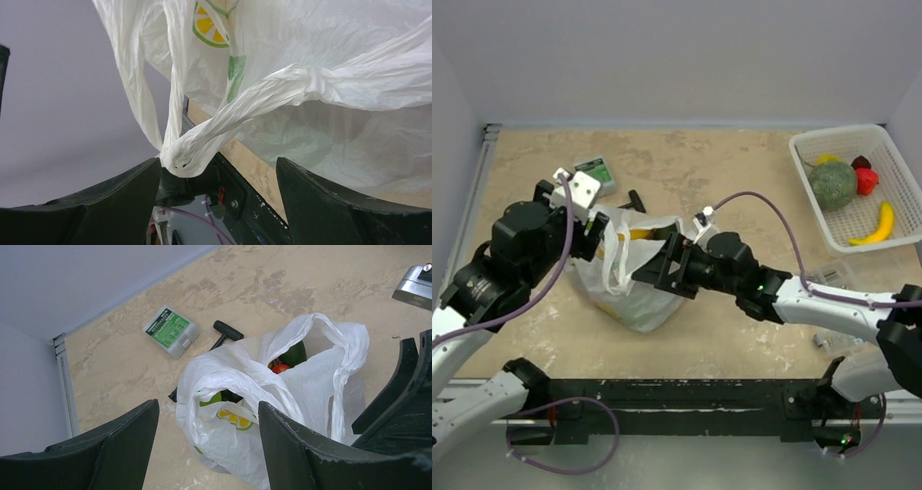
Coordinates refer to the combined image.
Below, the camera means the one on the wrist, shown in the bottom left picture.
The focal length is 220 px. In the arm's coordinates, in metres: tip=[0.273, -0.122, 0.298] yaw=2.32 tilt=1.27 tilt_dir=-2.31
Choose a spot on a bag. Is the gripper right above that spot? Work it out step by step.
Bag: pixel (285, 398)
Going straight down, the gripper lands at: (254, 443)
Gap right in the image ≈ 0.056 m
Gap up in the image ≈ 0.029 m
Image right, in the arm's axes = (cos(yaw), sin(yaw)) = (cos(2.32), sin(2.32)) = (-0.681, 0.732)
Image up, in the arm's axes = (-sin(yaw), cos(yaw)) = (-0.732, -0.681)
Move = gap right × image right + gap up × image up = 0.056 × (-0.681, 0.732) + 0.029 × (-0.732, -0.681) = (-0.059, 0.021) m
Target = tip + move = (0.273, -0.122) + (-0.059, 0.021) = (0.214, -0.101) m
Distance to move = √((-0.059)² + 0.021²) = 0.063 m
Lined up (within 0.02 m)? 0.063 ≥ 0.02, so no
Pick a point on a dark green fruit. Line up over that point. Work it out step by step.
Dark green fruit: pixel (297, 353)
Going straight down, the gripper lands at: (254, 443)
Gap right in the image ≈ 0.091 m
Gap up in the image ≈ 0.143 m
Image right, in the arm's axes = (cos(yaw), sin(yaw)) = (cos(2.32), sin(2.32)) = (-0.681, 0.732)
Image up, in the arm's axes = (-sin(yaw), cos(yaw)) = (-0.732, -0.681)
Move = gap right × image right + gap up × image up = 0.091 × (-0.681, 0.732) + 0.143 × (-0.732, -0.681) = (-0.167, -0.031) m
Target = tip + move = (0.273, -0.122) + (-0.167, -0.031) = (0.106, -0.153) m
Distance to move = √((-0.167)² + (-0.031)²) = 0.170 m
Lined up before moving (within 0.02 m)? 0.170 ≥ 0.02, so no
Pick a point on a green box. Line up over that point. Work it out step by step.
Green box: pixel (170, 331)
Going straight down, the gripper lands at: (254, 443)
Gap right in the image ≈ -0.164 m
Gap up in the image ≈ 0.235 m
Image right, in the arm's axes = (cos(yaw), sin(yaw)) = (cos(2.32), sin(2.32)) = (-0.681, 0.732)
Image up, in the arm's axes = (-sin(yaw), cos(yaw)) = (-0.732, -0.681)
Move = gap right × image right + gap up × image up = -0.164 × (-0.681, 0.732) + 0.235 × (-0.732, -0.681) = (-0.060, -0.280) m
Target = tip + move = (0.273, -0.122) + (-0.060, -0.280) = (0.213, -0.402) m
Distance to move = √((-0.060)² + (-0.280)²) = 0.286 m
Lined up before moving (within 0.02 m)? 0.286 ≥ 0.02, so no
